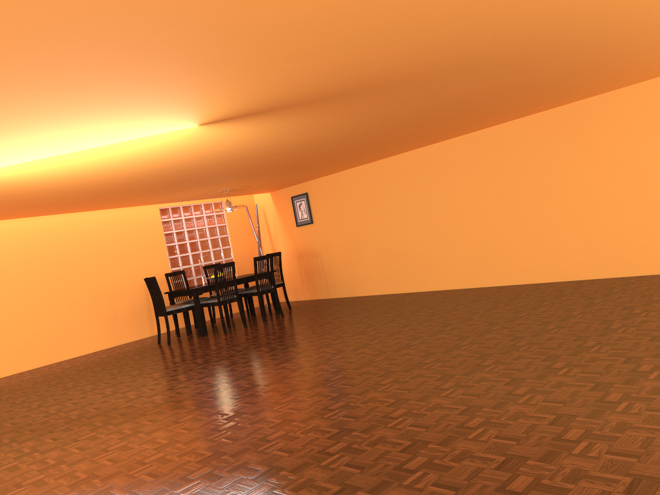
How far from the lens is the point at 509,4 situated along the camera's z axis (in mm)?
2428

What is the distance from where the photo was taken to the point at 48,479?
2.71m

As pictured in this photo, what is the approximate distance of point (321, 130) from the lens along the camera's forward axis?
448 centimetres

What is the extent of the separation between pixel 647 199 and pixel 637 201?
0.27 ft

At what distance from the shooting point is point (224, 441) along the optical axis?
2.78 meters

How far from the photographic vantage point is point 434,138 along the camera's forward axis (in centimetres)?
615

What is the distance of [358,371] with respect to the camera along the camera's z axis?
3668mm

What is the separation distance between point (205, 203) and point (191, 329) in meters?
1.95

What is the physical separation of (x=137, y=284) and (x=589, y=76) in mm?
5903

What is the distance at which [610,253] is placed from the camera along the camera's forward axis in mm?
5430

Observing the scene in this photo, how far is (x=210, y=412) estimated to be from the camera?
11.0 feet

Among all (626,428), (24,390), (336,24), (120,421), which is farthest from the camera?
(24,390)

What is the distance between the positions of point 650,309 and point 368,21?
9.46 ft

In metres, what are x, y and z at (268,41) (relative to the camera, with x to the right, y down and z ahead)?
(-0.25, -0.84, 2.33)

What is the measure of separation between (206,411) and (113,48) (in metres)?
2.14

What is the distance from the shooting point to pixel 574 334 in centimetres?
357

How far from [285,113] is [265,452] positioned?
2.10m

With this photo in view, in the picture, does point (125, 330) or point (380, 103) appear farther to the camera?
point (125, 330)

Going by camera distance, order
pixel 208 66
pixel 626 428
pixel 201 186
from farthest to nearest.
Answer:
pixel 201 186
pixel 208 66
pixel 626 428

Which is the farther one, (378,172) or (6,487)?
(378,172)

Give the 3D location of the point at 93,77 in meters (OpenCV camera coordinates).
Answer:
(-0.98, -0.70, 2.37)

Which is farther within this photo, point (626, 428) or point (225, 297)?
point (225, 297)

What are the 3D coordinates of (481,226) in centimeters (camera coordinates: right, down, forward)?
(169, -23, 635)
